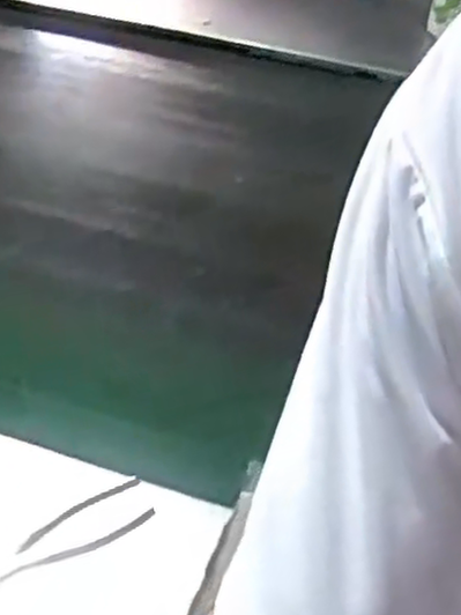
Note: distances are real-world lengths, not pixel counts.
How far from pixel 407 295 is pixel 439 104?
5.9 centimetres

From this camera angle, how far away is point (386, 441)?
0.902 feet

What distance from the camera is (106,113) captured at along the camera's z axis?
121.0 cm

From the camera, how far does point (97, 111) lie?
1210 mm

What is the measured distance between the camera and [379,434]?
27.6 centimetres

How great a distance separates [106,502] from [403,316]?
0.55m

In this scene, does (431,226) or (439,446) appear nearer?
(431,226)

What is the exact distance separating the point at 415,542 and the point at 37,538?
1.766 ft

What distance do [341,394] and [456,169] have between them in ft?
0.31

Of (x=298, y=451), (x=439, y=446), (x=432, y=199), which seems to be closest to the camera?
(x=432, y=199)

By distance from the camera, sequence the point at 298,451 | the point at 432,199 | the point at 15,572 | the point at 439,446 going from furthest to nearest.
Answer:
the point at 15,572 → the point at 298,451 → the point at 439,446 → the point at 432,199

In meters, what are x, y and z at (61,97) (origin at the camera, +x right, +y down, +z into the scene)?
(-0.257, -0.319, 1.207)

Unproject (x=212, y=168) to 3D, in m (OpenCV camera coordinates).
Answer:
(-0.028, -0.205, 1.181)

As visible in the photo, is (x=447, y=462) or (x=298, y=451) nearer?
(x=447, y=462)

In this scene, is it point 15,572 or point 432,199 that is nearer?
point 432,199

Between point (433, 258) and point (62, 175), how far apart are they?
3.230 ft

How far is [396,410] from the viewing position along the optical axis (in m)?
0.27

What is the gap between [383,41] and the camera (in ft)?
4.66

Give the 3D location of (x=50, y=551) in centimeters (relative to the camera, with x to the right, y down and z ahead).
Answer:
(-16.6, 22.5, 74.3)

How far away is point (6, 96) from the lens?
47.33 inches

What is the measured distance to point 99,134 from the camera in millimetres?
1196

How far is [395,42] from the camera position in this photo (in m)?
1.42
